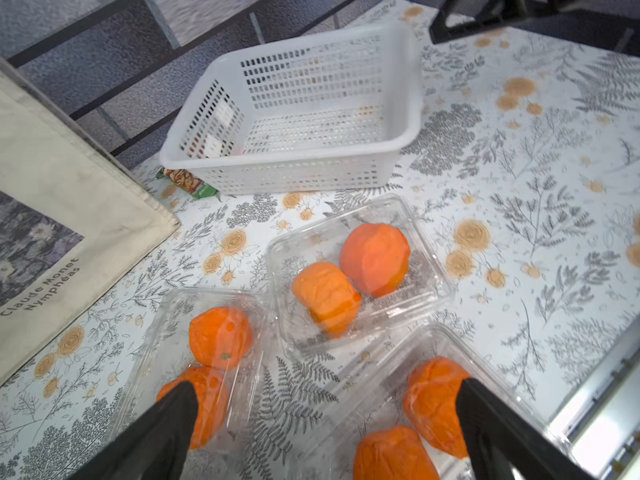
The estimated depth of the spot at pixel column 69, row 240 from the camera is 35 cm.
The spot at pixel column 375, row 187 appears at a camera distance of 39 cm.
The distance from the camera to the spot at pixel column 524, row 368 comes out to 25 cm.
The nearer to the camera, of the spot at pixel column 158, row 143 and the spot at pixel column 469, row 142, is the spot at pixel column 469, row 142.
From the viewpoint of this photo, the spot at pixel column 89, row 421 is 32 cm away.
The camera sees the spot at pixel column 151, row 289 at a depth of 40 cm.
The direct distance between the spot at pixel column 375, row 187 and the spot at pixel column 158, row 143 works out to 49 cm.
